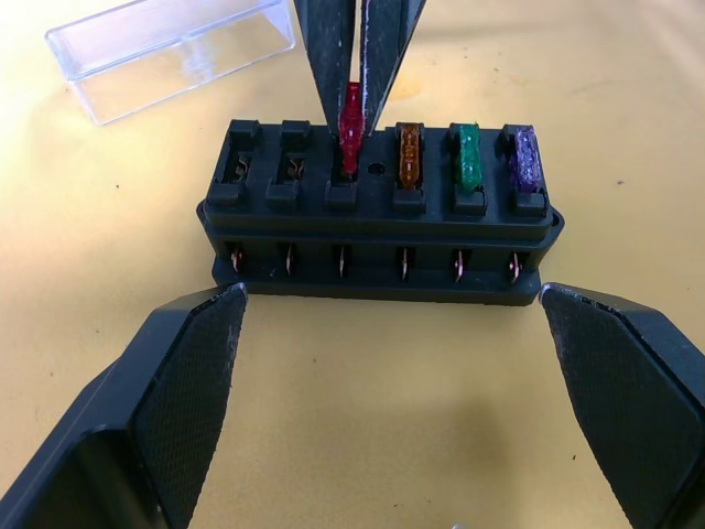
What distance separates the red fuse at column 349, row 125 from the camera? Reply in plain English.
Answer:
108mm, roughly.
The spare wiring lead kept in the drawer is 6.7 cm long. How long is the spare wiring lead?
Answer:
6.7 cm
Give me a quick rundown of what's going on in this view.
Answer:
A black fuse holder sits on a tan tabletop, with a few coloured fuses in its slots and some slots empty. A pointed tool at the top is holding one of the fuses at its slot, and a clear cover lies off to the upper left. Two dark gripper fingers come in from the lower corners.
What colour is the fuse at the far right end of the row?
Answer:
Purple
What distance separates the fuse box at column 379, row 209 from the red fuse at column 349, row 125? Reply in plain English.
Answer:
Looks like 23mm.
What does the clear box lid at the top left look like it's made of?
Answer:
It looks like clear, rigid plastic.
